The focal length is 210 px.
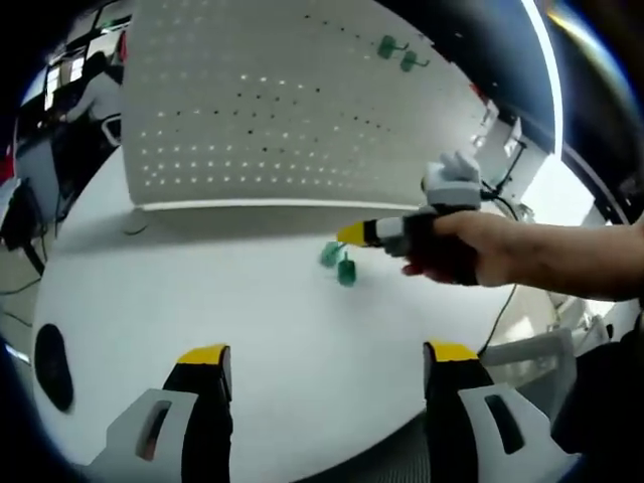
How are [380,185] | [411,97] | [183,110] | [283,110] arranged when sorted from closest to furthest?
1. [183,110]
2. [283,110]
3. [411,97]
4. [380,185]

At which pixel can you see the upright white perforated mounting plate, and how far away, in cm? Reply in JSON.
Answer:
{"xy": [262, 101], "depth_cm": 22.5}

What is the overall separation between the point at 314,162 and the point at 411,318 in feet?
0.939

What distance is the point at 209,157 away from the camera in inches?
9.91

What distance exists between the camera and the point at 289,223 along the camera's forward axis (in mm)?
343

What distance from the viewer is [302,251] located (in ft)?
1.018

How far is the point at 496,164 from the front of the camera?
3.343 metres

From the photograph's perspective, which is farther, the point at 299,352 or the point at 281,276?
the point at 281,276

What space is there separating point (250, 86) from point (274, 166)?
13.4 centimetres

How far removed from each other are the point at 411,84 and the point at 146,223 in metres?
0.483

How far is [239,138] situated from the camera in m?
0.252

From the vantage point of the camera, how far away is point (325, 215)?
39.2cm

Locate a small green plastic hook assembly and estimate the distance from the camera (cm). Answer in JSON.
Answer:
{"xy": [339, 265], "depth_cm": 30.6}

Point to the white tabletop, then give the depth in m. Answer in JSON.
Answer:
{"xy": [200, 291], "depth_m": 0.211}

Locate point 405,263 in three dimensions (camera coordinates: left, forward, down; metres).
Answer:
(-0.146, 0.371, 0.031)

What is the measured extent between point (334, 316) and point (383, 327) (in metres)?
0.069

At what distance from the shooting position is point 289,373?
0.183m

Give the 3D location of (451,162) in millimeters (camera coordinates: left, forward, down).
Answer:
(-144, 200, -95)

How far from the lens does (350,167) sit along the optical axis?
370 mm

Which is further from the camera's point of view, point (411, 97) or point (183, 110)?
point (411, 97)
